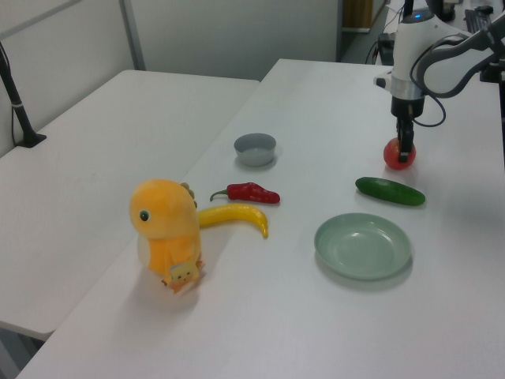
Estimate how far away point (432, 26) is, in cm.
100.7
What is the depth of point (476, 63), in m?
0.915
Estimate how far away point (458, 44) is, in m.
0.971
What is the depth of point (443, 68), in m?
0.939
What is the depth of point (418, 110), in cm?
113.2
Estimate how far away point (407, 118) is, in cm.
114.1
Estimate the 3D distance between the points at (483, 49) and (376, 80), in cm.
29.7
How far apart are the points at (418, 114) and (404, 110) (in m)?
0.038
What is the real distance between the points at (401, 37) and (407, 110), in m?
0.174
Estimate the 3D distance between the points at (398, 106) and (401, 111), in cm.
1.3
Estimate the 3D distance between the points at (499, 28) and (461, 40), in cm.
11.6
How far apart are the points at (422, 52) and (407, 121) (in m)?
0.175
